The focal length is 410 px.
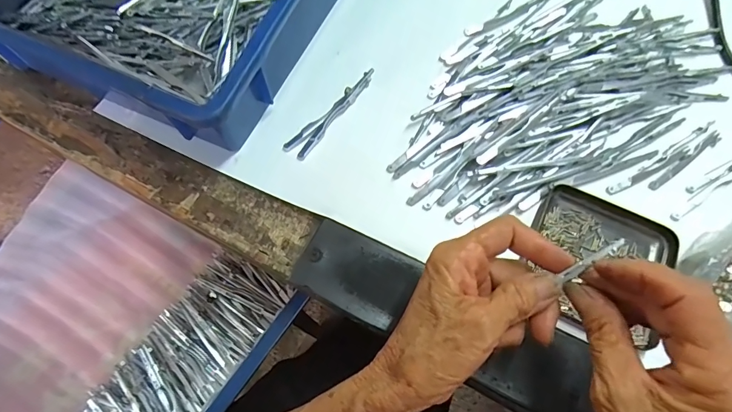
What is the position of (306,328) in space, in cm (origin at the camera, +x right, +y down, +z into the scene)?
(-6.6, 13.6, 45.4)

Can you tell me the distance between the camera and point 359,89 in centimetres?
35.9

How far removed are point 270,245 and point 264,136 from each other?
0.10m

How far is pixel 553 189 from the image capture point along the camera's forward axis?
0.32 metres

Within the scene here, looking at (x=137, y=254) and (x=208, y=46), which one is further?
(x=137, y=254)

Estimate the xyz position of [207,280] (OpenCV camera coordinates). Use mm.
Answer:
(-176, 83, 455)

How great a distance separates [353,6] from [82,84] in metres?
0.25

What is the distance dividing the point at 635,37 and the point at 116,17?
1.551 ft

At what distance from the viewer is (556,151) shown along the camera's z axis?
32.8 cm

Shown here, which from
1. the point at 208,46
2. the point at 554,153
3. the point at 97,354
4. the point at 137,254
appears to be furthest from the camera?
the point at 137,254

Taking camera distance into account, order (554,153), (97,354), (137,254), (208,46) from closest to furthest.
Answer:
(554,153), (208,46), (97,354), (137,254)

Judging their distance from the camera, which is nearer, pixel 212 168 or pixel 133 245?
pixel 212 168

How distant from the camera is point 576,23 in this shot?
39.0 centimetres

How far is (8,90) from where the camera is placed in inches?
14.63

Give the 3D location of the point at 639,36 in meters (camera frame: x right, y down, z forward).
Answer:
(0.253, -0.157, 0.379)

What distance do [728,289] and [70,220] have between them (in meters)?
0.61

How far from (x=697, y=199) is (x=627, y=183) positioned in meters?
0.06

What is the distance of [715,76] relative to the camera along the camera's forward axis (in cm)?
37.0

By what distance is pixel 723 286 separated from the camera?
29.3 centimetres

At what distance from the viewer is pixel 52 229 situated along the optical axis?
0.45m

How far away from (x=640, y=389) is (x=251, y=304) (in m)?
0.36

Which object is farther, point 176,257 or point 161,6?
point 176,257

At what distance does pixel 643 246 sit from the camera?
1.011ft
